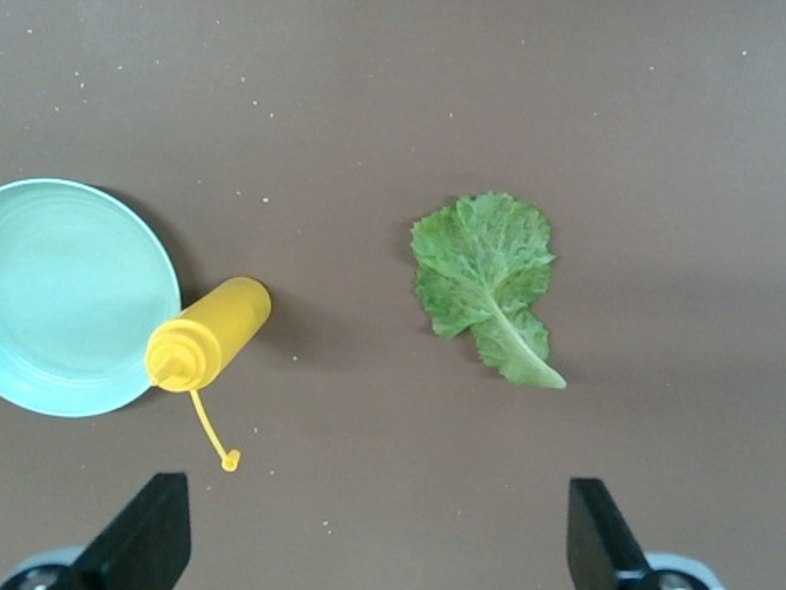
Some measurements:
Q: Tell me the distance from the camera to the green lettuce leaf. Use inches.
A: About 20.3 inches.
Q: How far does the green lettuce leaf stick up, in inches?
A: It's 1.1 inches tall.
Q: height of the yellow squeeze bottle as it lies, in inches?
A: It stands 6.1 inches high.
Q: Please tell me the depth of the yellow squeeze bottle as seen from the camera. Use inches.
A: It's about 15.4 inches away.
